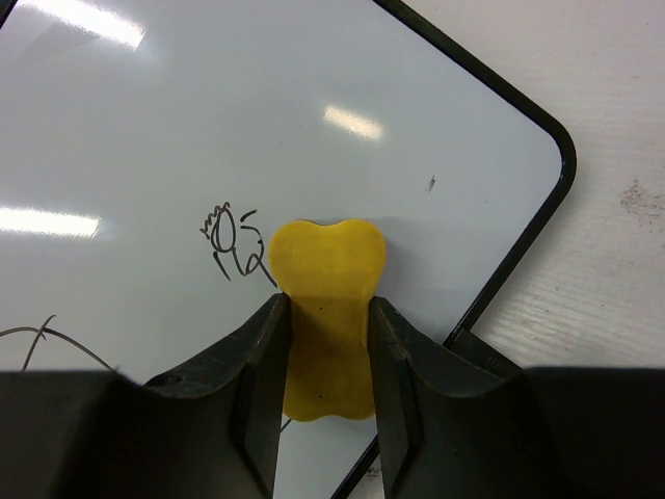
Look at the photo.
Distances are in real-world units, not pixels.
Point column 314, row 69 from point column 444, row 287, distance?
About 9.8 centimetres
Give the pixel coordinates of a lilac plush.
Not in the image
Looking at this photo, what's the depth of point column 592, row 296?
About 15.9 centimetres
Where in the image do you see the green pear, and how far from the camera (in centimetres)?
Not found
